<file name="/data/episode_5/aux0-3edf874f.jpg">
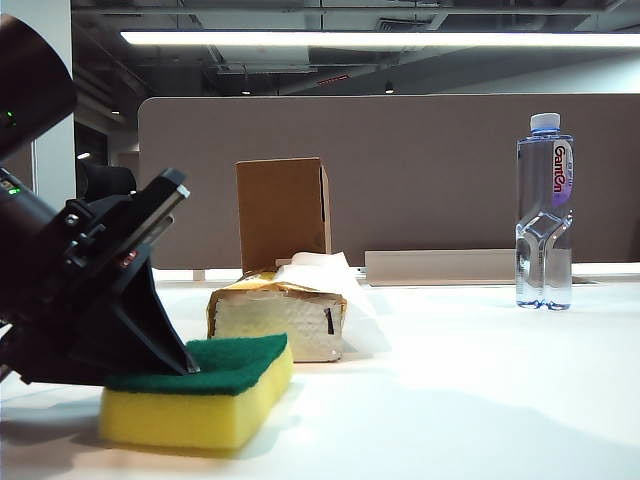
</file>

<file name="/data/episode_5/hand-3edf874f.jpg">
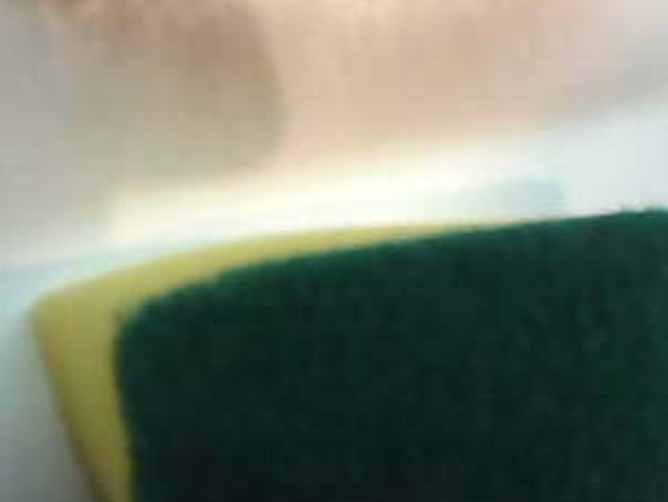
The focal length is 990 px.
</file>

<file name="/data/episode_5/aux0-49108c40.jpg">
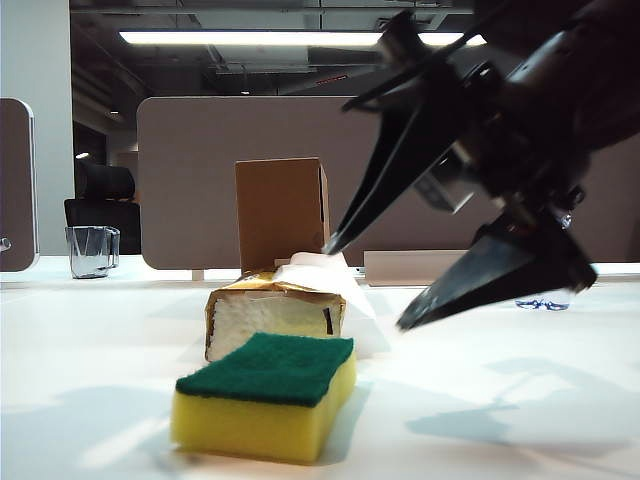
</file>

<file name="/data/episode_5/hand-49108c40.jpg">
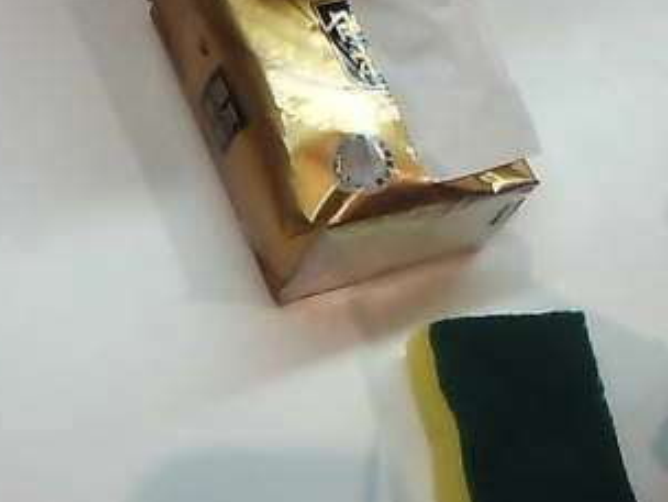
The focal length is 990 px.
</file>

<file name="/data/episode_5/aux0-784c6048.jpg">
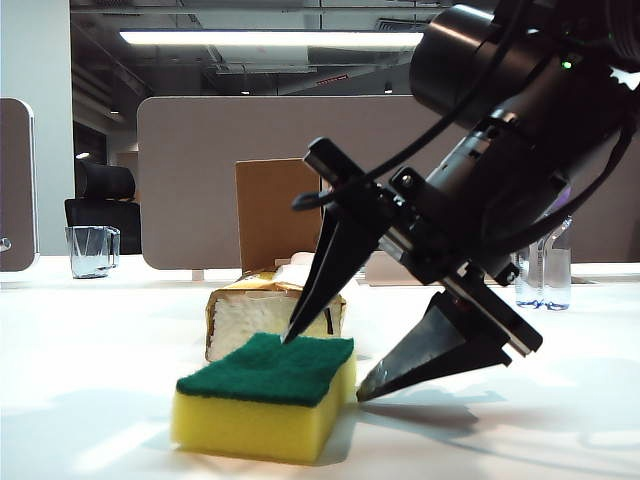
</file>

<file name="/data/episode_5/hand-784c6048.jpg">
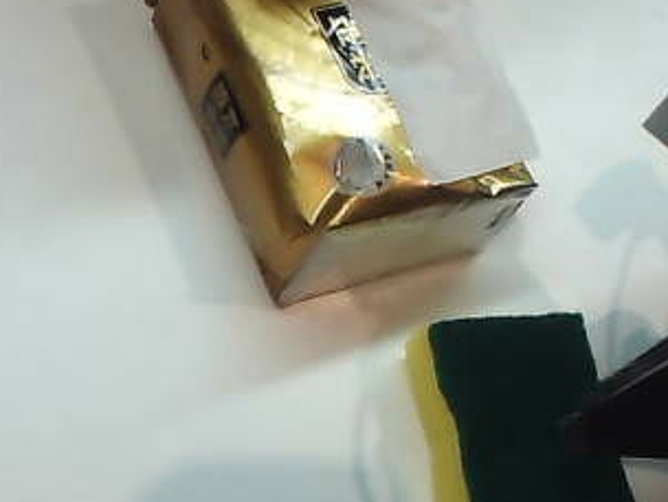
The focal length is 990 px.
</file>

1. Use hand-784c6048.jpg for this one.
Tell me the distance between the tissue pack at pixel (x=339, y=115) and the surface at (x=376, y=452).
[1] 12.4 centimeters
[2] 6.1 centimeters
[1] 12.4 centimeters
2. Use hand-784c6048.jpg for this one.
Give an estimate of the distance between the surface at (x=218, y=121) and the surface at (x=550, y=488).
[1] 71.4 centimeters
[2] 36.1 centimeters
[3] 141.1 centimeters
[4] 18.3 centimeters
[4] 18.3 centimeters
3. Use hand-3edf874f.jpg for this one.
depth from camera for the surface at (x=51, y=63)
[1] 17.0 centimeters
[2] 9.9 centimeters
[2] 9.9 centimeters
